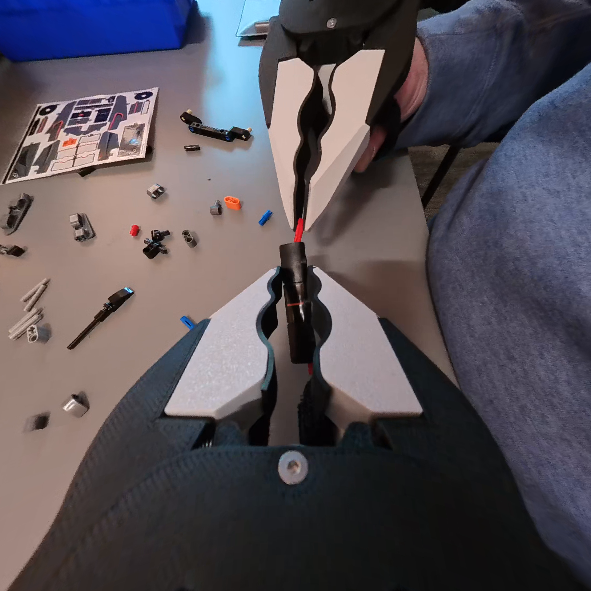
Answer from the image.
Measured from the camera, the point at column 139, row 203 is 24.8 centimetres away.
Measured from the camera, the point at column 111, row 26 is 34.6 centimetres away.
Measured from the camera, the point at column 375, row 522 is 4.2 centimetres away.
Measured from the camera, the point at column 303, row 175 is 15.4 centimetres away.
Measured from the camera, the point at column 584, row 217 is 11.1 centimetres away.
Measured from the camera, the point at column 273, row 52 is 15.5 centimetres away.
